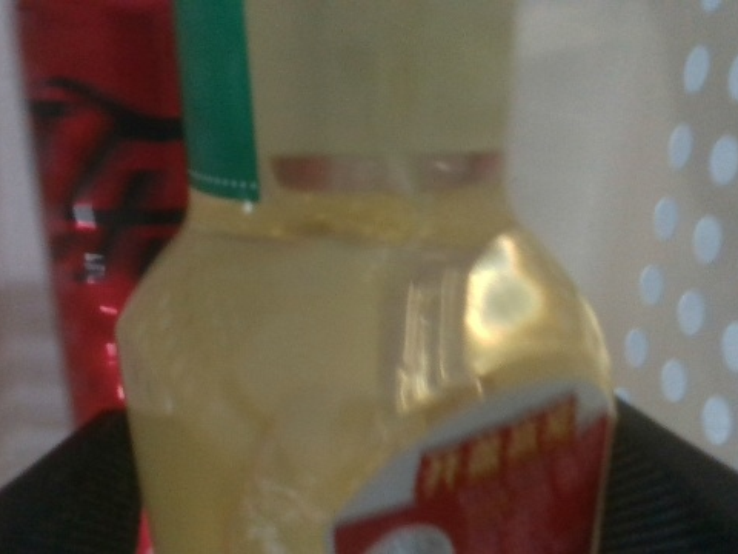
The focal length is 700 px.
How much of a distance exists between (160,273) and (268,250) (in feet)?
0.086

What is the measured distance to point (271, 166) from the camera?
188mm

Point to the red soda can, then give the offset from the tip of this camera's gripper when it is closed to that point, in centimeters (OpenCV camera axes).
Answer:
(97, 185), offset (-7.4, -5.7, 7.2)

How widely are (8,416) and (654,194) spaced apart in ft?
0.648

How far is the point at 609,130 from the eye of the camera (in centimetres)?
19.0

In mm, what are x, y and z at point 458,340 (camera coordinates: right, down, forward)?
(21, 15, 161)

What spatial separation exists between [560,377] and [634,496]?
6.5 centimetres

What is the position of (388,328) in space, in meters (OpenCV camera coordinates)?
(0.004, 0.011, 0.155)

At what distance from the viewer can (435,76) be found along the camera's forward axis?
188mm

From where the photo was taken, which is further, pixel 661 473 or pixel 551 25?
pixel 551 25

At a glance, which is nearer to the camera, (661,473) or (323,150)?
(661,473)

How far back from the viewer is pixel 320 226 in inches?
7.39

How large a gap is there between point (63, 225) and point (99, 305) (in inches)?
0.98

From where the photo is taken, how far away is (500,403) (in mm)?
106

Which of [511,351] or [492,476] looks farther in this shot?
[511,351]

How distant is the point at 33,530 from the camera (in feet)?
0.267

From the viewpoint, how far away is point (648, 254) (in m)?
0.198

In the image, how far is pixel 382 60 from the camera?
185 mm

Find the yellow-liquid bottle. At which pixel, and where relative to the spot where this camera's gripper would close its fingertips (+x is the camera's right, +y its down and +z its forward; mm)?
(366, 310), offset (1, -24, 37)
